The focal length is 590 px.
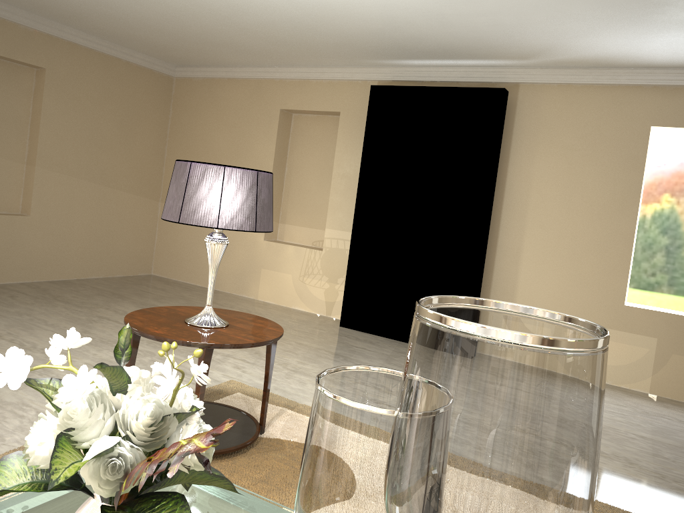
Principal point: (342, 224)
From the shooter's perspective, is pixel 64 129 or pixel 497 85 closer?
pixel 497 85

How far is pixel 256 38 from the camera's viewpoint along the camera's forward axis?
195 inches

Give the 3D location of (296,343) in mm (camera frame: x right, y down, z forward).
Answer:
(-344, 893, 4445)

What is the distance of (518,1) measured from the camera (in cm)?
337

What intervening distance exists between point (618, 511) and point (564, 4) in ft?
8.47

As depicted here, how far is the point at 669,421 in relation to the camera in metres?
3.70

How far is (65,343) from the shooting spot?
113cm

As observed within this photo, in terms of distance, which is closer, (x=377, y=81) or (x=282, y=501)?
(x=282, y=501)

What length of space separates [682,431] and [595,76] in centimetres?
255

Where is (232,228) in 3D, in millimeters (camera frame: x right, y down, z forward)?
(-432, 13, 2339)

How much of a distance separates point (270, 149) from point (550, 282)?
2.98 m

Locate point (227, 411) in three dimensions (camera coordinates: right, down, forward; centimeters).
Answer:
(-54, 88, 279)

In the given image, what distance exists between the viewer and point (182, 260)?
21.4 feet

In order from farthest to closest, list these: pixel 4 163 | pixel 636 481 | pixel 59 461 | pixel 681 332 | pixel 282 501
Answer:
pixel 4 163
pixel 681 332
pixel 636 481
pixel 282 501
pixel 59 461

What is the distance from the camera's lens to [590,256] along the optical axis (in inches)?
178

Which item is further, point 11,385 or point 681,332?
point 681,332

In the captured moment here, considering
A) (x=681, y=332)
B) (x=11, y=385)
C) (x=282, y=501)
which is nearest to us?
(x=11, y=385)

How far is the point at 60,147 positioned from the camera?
553 cm

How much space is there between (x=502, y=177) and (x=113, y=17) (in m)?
3.47

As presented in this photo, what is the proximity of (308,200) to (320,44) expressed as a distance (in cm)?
170

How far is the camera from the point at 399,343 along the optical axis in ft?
16.1

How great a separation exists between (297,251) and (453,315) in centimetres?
499

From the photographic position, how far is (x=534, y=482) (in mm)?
619
